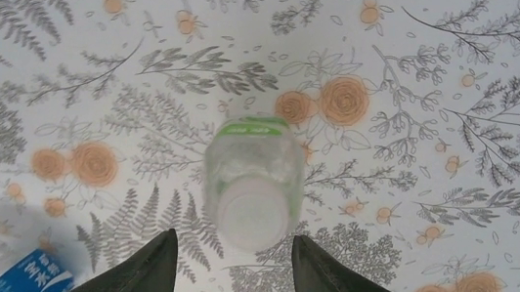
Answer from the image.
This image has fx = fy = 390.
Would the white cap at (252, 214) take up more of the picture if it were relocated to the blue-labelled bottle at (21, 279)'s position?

No.

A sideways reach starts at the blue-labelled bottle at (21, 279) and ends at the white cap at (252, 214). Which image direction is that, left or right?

Right.

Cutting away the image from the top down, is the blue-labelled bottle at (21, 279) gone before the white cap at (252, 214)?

No.

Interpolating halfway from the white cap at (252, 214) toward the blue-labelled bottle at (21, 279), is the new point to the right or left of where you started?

Left.

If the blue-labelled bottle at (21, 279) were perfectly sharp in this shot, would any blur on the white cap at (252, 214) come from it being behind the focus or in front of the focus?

In front of the focus.

